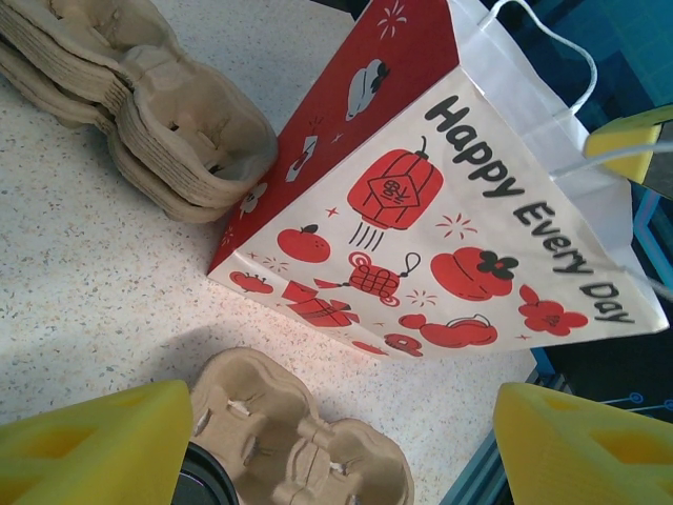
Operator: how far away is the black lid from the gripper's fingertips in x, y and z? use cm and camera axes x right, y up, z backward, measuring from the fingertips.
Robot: (-5.9, -6.7, -8.5)
